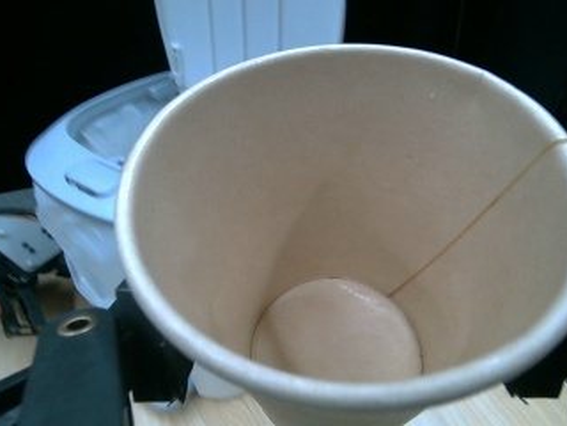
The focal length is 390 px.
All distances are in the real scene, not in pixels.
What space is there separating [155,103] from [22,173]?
5.618 feet

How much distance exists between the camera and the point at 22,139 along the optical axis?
1.622m

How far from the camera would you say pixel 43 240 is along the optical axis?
37.4cm

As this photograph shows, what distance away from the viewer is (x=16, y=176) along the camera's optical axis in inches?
67.47

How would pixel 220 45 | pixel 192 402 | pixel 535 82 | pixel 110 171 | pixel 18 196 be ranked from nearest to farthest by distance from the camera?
1. pixel 110 171
2. pixel 220 45
3. pixel 192 402
4. pixel 535 82
5. pixel 18 196

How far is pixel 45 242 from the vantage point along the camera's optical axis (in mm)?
375

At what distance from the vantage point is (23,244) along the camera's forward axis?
1.187 feet

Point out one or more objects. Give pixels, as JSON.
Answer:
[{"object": "cup", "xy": [357, 240]}]

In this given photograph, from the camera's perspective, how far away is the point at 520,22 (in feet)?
4.176

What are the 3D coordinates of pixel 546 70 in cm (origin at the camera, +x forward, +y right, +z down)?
(129.1, 91.1, -49.4)

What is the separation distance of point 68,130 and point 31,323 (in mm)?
222

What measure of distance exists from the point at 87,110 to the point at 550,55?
1.499 meters

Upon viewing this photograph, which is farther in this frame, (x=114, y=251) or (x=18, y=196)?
(x=18, y=196)

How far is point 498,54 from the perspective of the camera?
53.83 inches

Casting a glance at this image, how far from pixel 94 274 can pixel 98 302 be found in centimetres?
3.8

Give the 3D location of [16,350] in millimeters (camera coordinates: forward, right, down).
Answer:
(415, -283, 146)

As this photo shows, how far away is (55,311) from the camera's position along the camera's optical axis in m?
0.455

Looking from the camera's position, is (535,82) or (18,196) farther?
(18,196)
